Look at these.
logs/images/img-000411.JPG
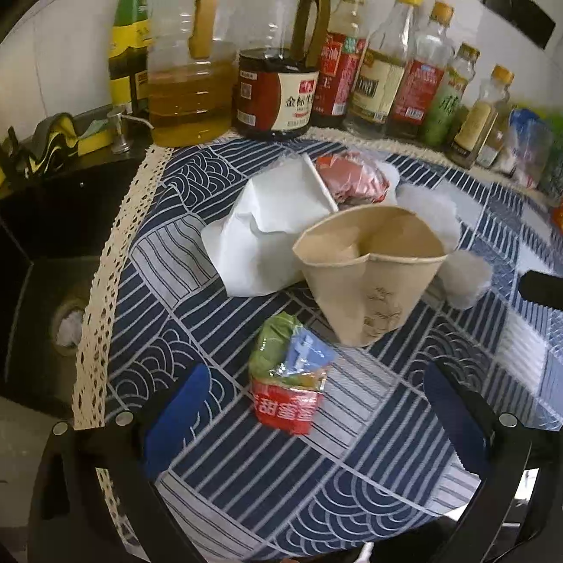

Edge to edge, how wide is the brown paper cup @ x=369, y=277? about 3.1 inches
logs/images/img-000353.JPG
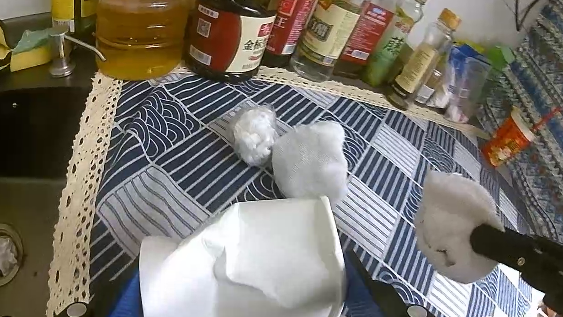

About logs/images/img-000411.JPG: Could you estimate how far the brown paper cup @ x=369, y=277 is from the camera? about 5.4 inches
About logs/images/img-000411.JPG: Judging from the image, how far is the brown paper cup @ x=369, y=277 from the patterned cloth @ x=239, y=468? about 5.4 inches
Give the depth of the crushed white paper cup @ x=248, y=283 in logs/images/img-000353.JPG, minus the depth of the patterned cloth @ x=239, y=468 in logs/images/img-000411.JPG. -1.0 inches
